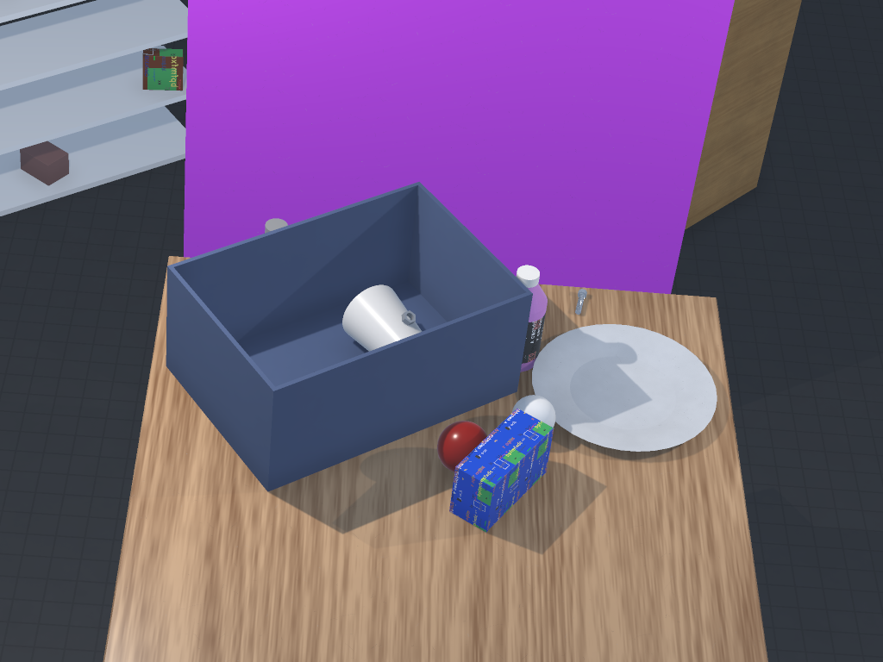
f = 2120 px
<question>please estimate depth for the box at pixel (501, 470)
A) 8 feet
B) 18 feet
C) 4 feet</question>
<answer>A</answer>
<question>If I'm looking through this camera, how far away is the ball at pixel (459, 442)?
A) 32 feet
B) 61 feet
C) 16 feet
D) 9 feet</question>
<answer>D</answer>
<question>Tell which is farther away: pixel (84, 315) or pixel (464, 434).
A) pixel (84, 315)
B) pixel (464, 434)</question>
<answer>A</answer>
